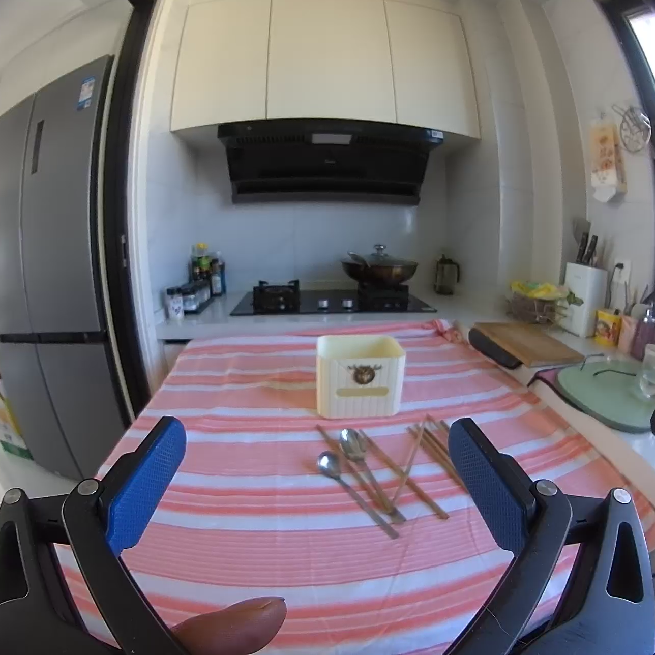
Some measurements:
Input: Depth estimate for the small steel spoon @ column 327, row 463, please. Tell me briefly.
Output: I'd estimate 435 mm.
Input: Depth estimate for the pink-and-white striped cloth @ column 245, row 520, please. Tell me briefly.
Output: I'd estimate 343 mm.
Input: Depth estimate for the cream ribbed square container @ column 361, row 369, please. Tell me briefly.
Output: I'd estimate 546 mm.
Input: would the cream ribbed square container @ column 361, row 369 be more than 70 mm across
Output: Yes
